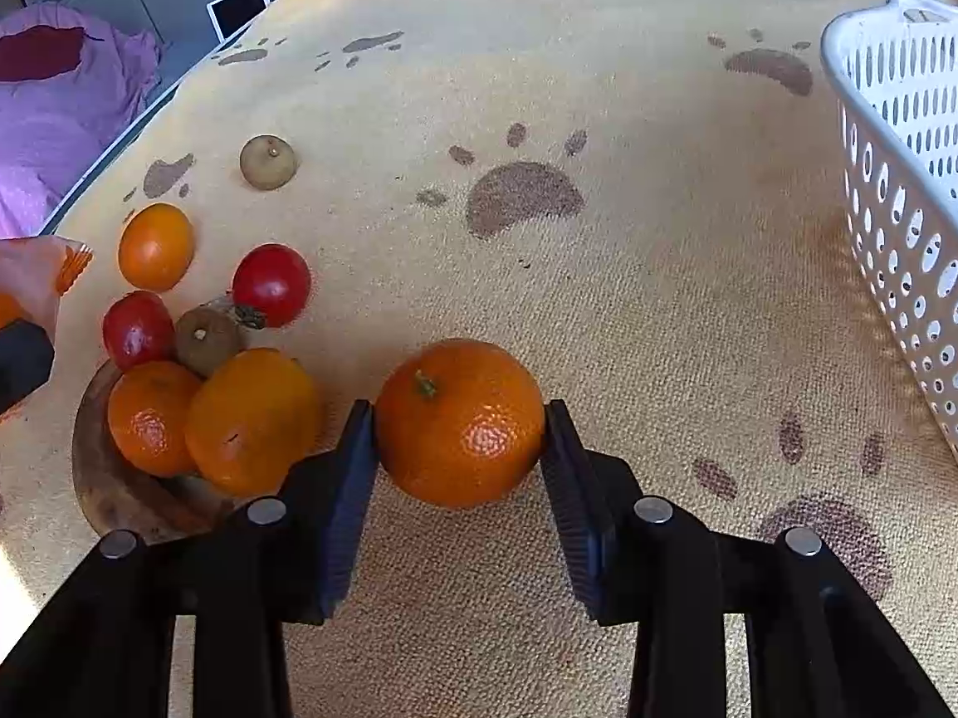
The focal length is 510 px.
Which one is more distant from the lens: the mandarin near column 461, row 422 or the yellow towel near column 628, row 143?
the yellow towel
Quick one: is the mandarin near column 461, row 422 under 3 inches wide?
yes
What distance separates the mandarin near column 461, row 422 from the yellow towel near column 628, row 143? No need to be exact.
14 centimeters
